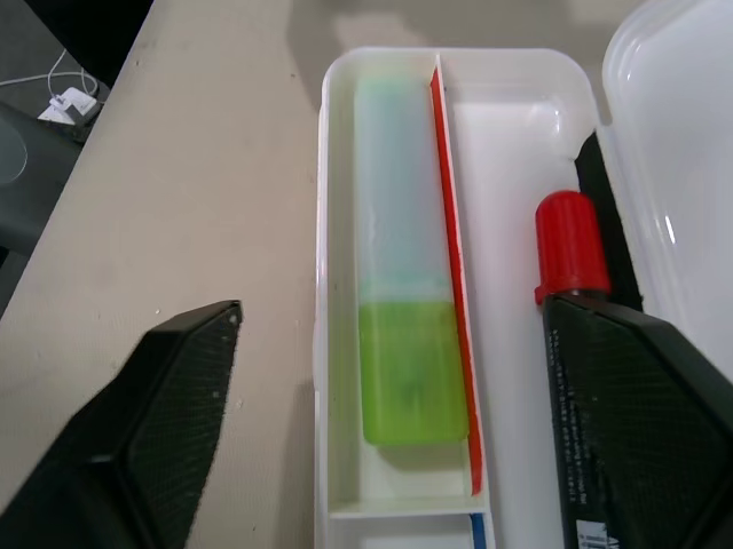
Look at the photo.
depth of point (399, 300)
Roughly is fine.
about 5 inches
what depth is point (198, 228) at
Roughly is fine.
about 6 inches
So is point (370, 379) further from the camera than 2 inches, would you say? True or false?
true
